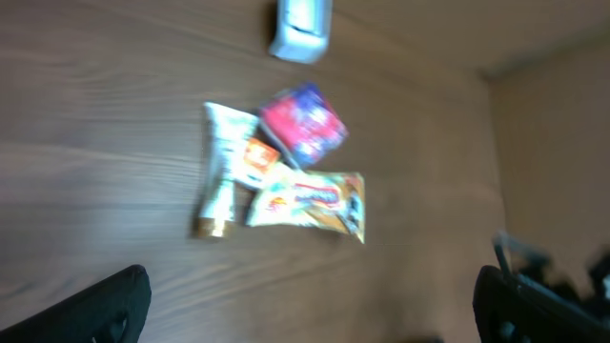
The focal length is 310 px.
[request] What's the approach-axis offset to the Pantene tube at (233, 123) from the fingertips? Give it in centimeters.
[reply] 41cm in the pointing direction.
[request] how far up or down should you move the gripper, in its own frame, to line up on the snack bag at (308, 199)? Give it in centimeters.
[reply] Move the gripper 20cm down.
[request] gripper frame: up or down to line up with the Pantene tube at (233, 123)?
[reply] It's down in the gripper's frame.
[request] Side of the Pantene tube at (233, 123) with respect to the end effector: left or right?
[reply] My answer: left.
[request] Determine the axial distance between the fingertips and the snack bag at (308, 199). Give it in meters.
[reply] Still 0.38m.
